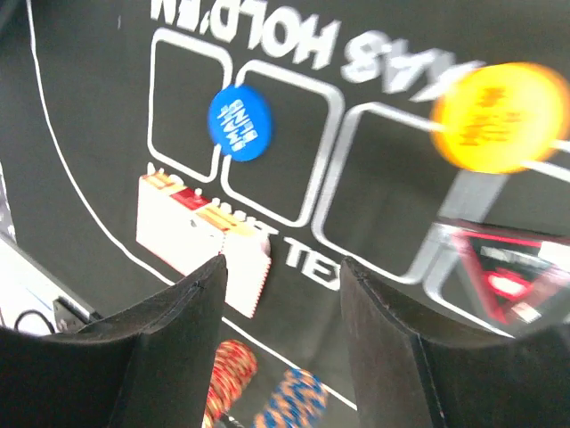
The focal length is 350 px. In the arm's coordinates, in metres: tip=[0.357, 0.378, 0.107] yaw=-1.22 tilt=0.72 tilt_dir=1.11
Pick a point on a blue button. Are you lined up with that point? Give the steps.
Blue button: at (240, 125)
Spot straight below the gripper: (351, 208)
Gap right in the picture ~ -0.078 m
Gap up in the picture ~ 0.046 m
Picture right, in the arm's axes = (cos(yaw), sin(yaw)) = (cos(-1.22), sin(-1.22)) = (0.344, -0.939)
Picture up, in the arm's axes = (-sin(yaw), cos(yaw)) = (0.939, 0.344)
Move = gap right * picture right + gap up * picture up = -0.078 * (0.344, -0.939) + 0.046 * (0.939, 0.344) = (0.016, 0.089) m
Goal = tip + move = (0.357, 0.378) + (0.016, 0.089) = (0.373, 0.467) m
Distance to move = sqrt(0.016**2 + 0.089**2) = 0.090 m
Lined up (within 0.02 m)? 0.090 >= 0.02, so no
